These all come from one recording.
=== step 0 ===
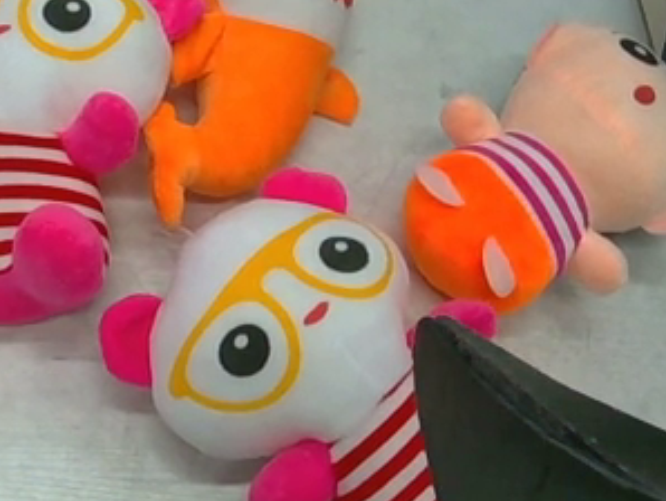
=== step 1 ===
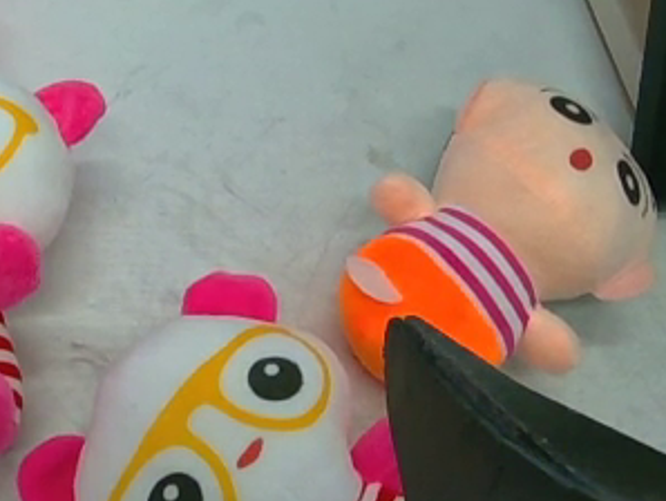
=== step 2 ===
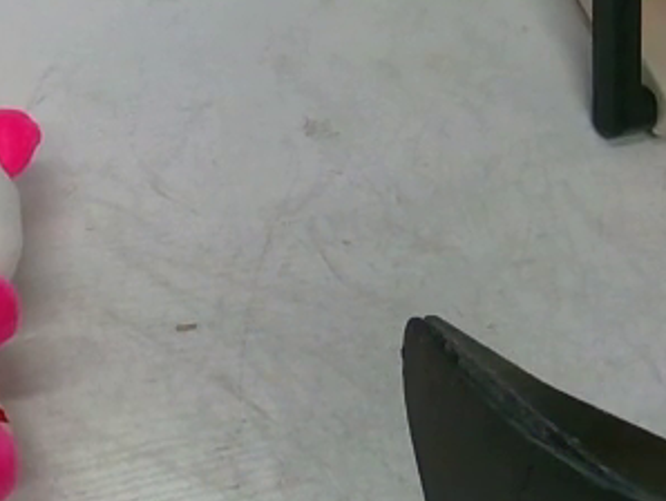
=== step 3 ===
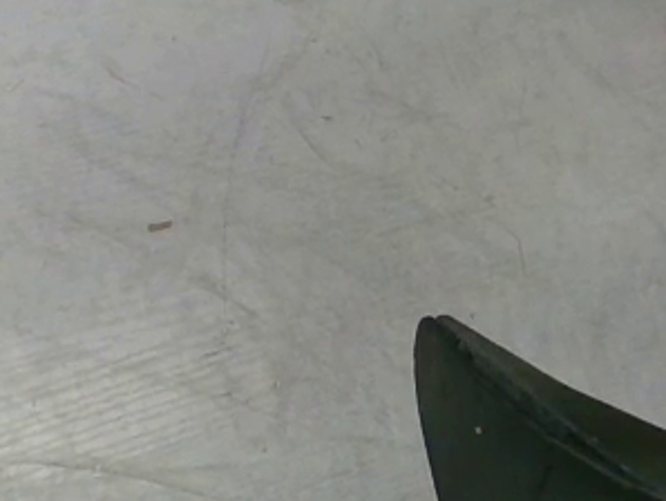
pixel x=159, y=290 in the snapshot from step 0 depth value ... 17 inches
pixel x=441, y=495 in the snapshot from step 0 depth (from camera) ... 5 inches
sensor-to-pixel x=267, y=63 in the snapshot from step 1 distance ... 20 inches
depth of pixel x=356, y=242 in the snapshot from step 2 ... 18 inches
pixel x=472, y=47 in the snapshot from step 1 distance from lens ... 22 inches
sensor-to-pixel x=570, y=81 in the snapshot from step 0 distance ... 18 inches
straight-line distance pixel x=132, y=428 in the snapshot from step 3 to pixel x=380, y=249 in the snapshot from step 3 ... 5 inches
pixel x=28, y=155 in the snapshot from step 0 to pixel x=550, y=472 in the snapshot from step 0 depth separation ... 11 inches
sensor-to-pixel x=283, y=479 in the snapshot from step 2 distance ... 15 inches
